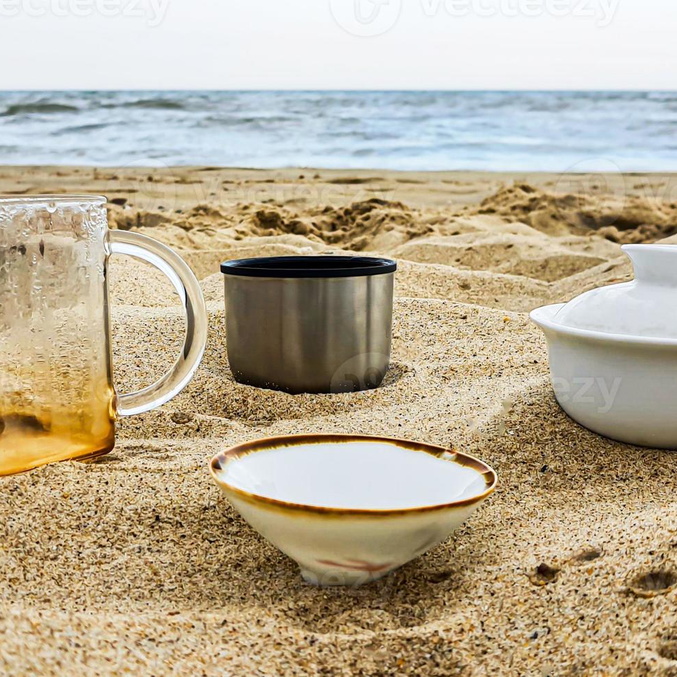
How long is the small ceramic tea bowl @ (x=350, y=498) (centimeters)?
8.6 cm
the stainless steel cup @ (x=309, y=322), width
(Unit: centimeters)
7.8 cm
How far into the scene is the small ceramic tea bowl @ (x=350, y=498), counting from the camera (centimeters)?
34.7 cm
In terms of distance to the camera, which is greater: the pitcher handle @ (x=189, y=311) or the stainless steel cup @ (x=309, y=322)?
the stainless steel cup
